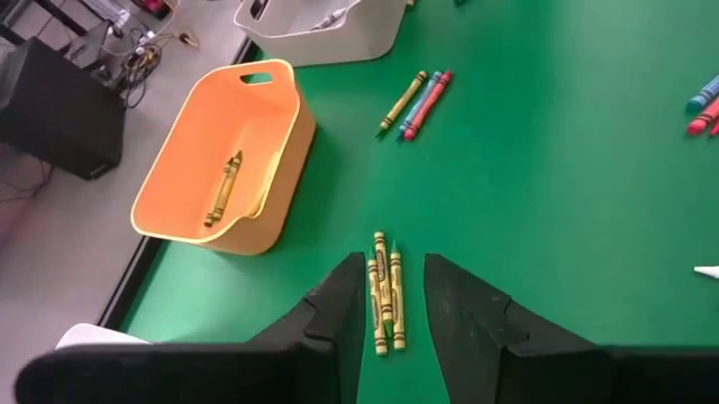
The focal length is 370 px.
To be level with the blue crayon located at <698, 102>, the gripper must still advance 18.5 cm.
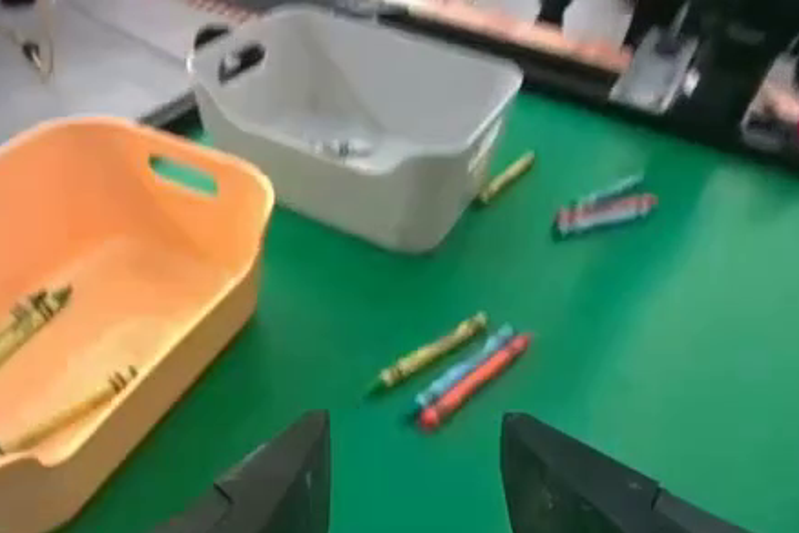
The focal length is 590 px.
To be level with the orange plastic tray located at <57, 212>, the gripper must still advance 24.0 cm.
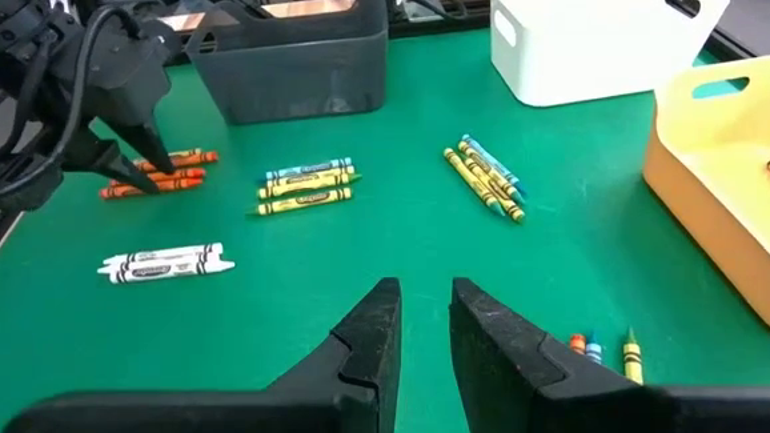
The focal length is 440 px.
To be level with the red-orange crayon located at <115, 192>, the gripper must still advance 28.5 cm.
